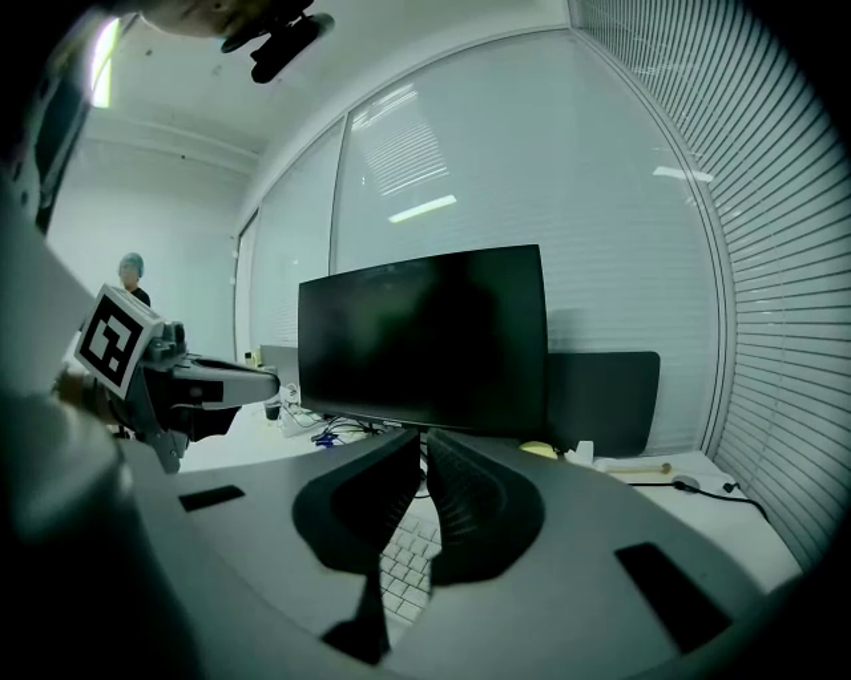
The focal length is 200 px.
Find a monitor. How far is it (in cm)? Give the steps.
Pixel: (439, 340)
Edge pixels: (422, 258), (422, 426)
Span in pixels = 426 - 258 = 168 px
Physical span: about 33.1 cm
Depth = focal length * physical span / span in pixels = 200 * 33.1 / 168 = 39.4 cm
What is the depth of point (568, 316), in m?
0.38
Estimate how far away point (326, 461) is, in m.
0.06
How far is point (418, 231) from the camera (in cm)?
52.4
